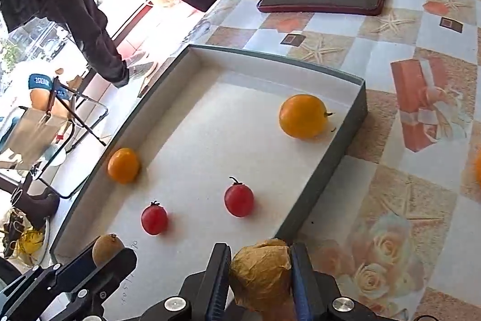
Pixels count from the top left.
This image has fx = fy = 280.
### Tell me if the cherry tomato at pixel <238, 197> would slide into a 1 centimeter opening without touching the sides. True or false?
false

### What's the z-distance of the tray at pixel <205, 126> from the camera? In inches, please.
about 10.4 inches

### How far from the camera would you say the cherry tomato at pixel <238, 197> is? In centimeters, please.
about 19.6 centimeters

